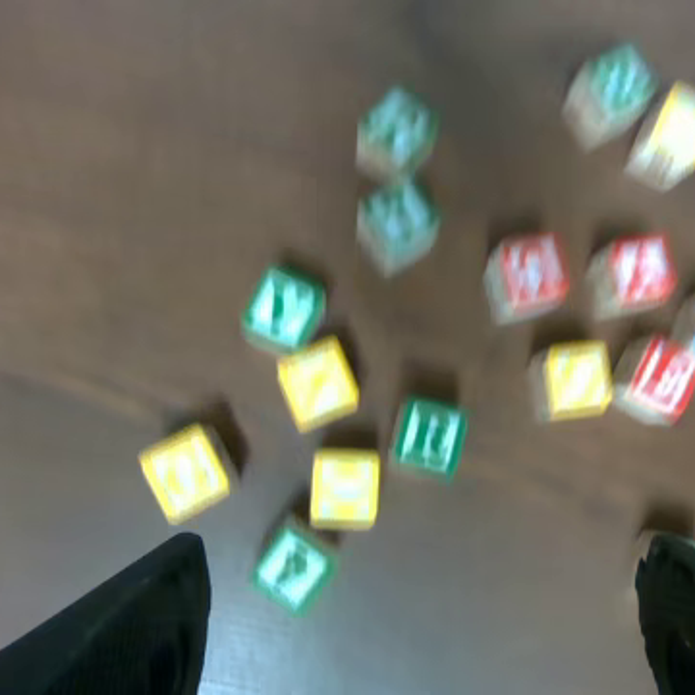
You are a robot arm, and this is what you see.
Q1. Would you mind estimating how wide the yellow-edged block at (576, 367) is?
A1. Measured across, the yellow-edged block at (576, 367) comes to 3.3 cm.

